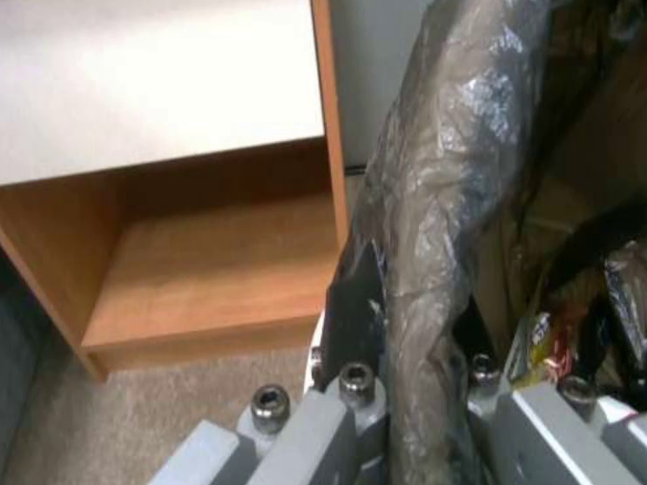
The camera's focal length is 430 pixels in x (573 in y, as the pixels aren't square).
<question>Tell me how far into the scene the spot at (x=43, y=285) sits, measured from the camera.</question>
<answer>Looks like 51 centimeters.</answer>
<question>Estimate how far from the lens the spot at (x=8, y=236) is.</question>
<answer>46 centimeters or so.</answer>
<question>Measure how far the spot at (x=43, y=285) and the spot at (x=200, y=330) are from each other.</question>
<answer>Looks like 18 centimeters.</answer>
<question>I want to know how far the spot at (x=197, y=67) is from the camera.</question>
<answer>36 centimeters, roughly.</answer>
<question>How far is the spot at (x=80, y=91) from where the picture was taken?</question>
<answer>It's about 37 centimeters away.</answer>
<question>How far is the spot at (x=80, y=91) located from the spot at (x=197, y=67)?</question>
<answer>I'd say 10 centimeters.</answer>
